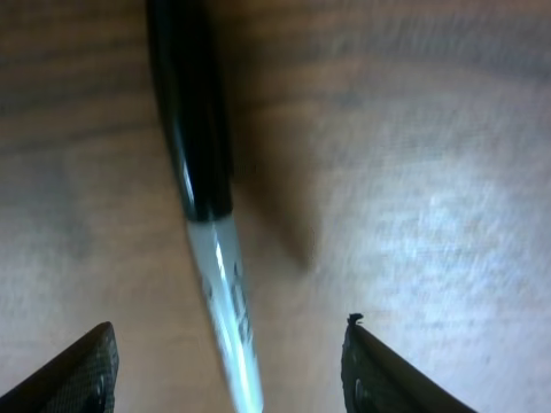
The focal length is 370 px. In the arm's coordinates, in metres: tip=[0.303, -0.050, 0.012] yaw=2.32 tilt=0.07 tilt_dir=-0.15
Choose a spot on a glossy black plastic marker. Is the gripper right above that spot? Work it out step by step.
Glossy black plastic marker: pixel (186, 79)
Going straight down, the gripper lands at: (233, 301)
Gap right in the picture ~ -0.011 m
Gap up in the picture ~ 0.062 m
Picture right, in the arm's axes = (cos(yaw), sin(yaw)) = (cos(2.32), sin(2.32)) = (-0.681, 0.732)
Picture up, in the arm's axes = (-sin(yaw), cos(yaw)) = (-0.732, -0.681)
Move = gap right * picture right + gap up * picture up = -0.011 * (-0.681, 0.732) + 0.062 * (-0.732, -0.681) = (-0.038, -0.050) m
New position = tip + move = (0.303, -0.050) + (-0.038, -0.050) = (0.265, -0.100) m
Length of the move = sqrt((-0.038)**2 + (-0.050)**2) = 0.063 m
Lined up (within 0.02 m)? 0.063 >= 0.02, so no
